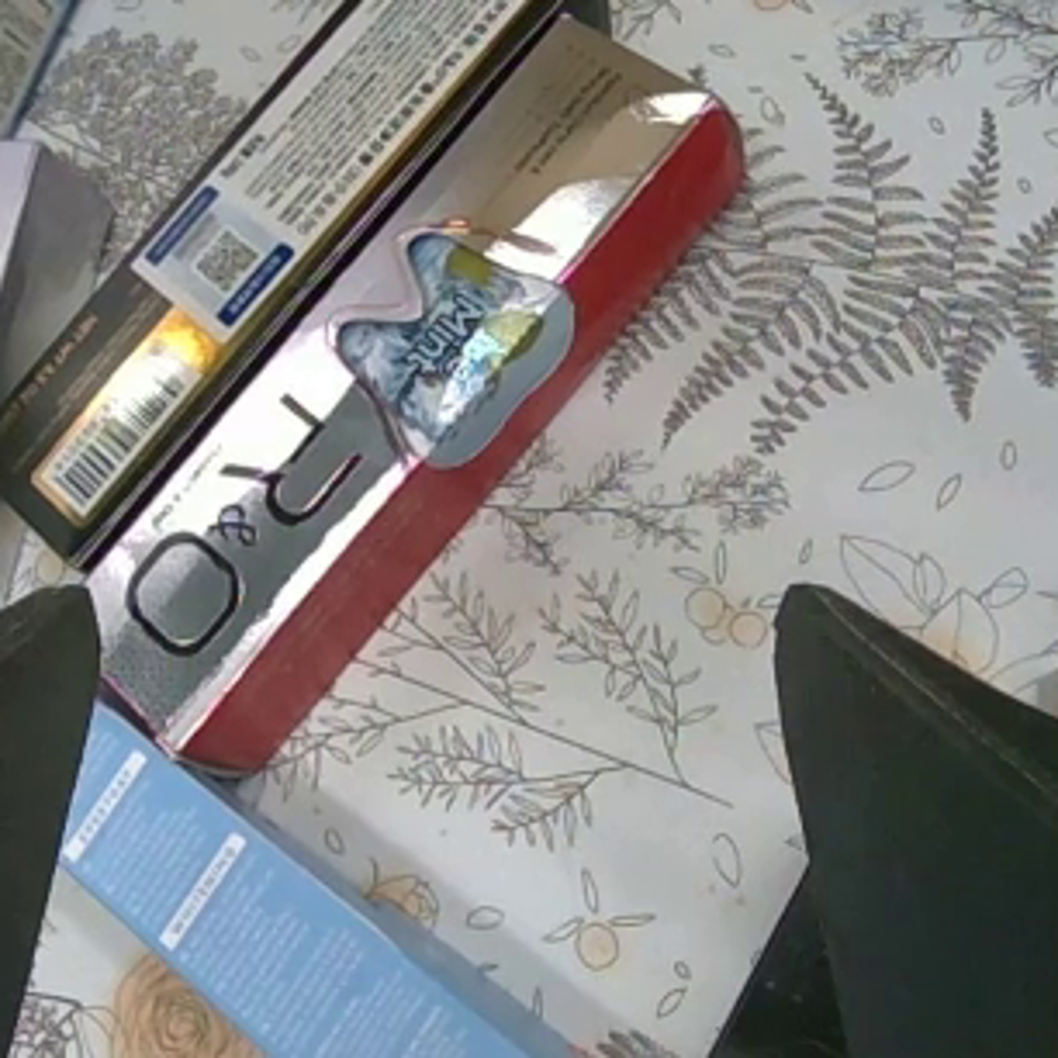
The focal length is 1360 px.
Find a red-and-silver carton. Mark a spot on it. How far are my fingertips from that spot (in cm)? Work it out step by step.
Where the fingertips would meet: pixel (431, 619), depth ≈ 14.9 cm
Red-and-silver carton: pixel (427, 413), depth ≈ 29.7 cm
Ahead = object depth − fingertip depth = 29.7 − 14.9 = 14.8 cm
Right of the fingertips ≈ -0.2 cm
Down from the fingertips ≈ -2.6 cm
Total distance = √(ahead² + right² + down²) = √(14.8² + (-0.2)² + (-2.6)²) = 15.0 cm
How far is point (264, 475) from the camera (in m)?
0.30
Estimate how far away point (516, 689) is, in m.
0.31
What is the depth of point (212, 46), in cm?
39.9
